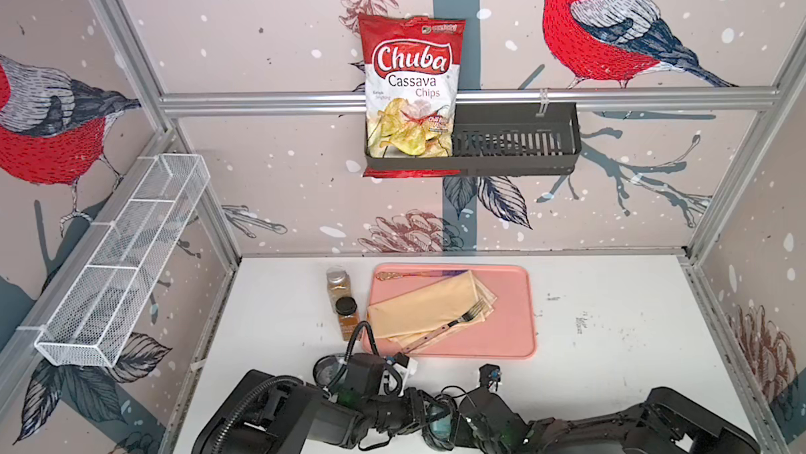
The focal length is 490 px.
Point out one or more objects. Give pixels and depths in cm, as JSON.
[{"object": "tan spice jar", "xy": [338, 282], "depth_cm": 104.6}, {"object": "white wire mesh basket", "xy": [160, 192], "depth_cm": 91.0}]
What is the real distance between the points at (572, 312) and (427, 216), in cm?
41.7
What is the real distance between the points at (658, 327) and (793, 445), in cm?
33.0
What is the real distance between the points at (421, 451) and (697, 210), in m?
0.87
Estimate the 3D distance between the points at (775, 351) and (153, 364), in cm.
124.3
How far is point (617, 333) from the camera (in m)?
1.08
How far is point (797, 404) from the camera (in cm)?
92.6
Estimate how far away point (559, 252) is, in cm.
125.6
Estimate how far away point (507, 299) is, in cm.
112.2
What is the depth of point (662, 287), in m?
1.16
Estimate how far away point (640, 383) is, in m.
1.00
